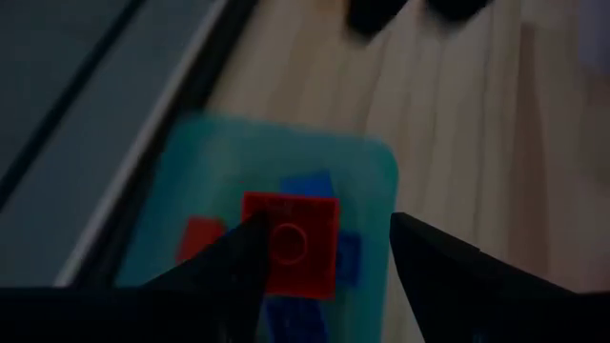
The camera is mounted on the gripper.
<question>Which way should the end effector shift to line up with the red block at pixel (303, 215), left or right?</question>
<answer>Left</answer>
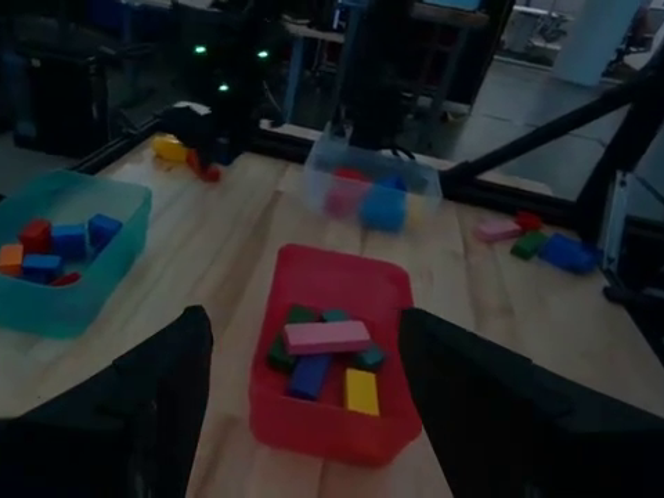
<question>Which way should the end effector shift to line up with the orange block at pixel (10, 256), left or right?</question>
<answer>Left</answer>
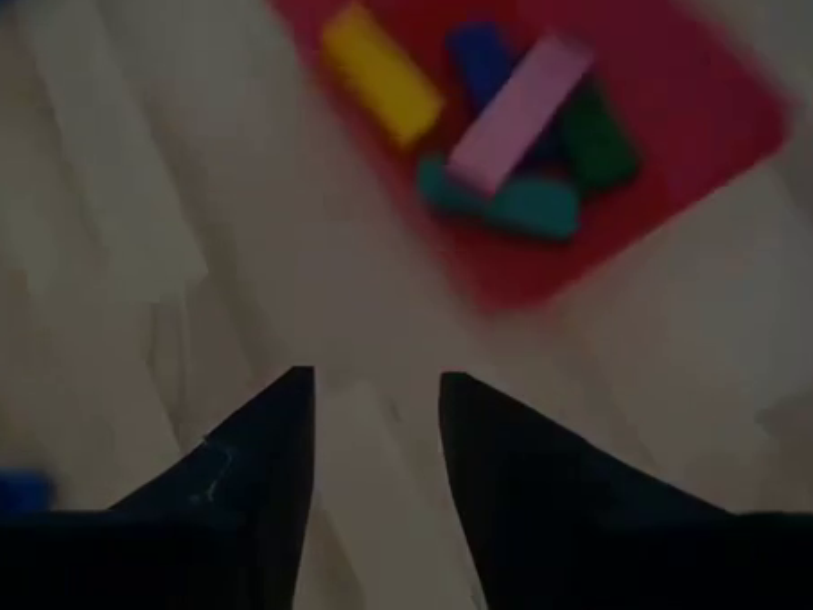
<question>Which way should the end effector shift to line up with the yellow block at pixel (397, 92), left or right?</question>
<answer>Right</answer>
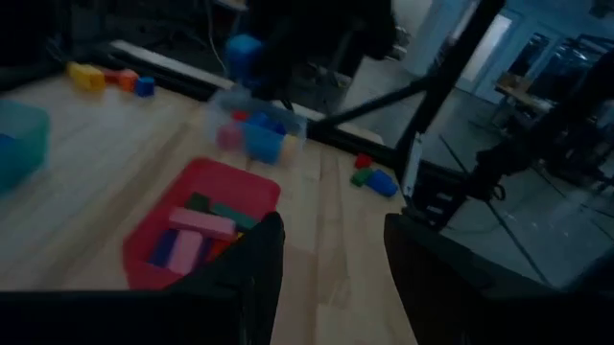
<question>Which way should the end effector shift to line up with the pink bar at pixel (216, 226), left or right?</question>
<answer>Left</answer>
